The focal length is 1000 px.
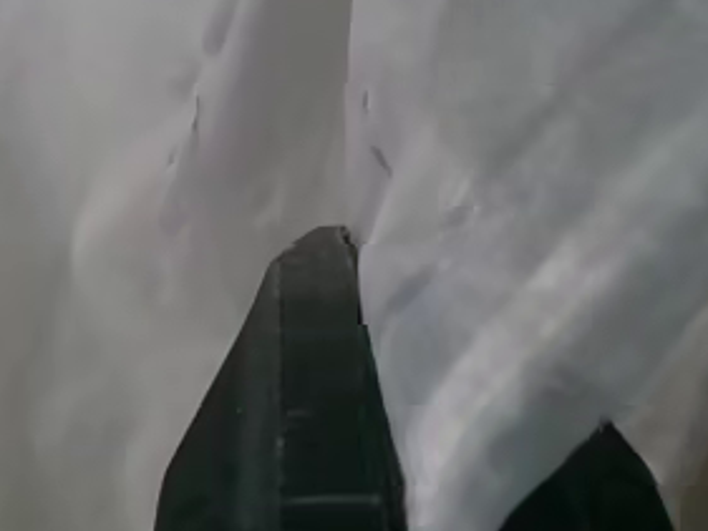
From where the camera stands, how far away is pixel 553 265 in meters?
0.070

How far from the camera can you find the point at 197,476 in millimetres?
64

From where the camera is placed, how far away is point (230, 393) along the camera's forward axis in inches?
2.67

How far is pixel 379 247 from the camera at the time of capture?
7.1cm

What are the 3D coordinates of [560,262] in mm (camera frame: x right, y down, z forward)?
(14, 0, 70)

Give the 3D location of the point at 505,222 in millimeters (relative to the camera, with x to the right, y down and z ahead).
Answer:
(11, -3, 71)

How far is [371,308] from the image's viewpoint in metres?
0.070

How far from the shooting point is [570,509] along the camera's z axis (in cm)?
6.3

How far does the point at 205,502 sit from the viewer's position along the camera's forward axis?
62 mm

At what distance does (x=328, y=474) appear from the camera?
6.1cm

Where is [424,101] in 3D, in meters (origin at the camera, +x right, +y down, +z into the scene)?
(0.005, -0.013, 0.078)

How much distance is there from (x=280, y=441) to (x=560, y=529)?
1.8cm

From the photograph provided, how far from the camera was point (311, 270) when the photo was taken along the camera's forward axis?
7.2 centimetres
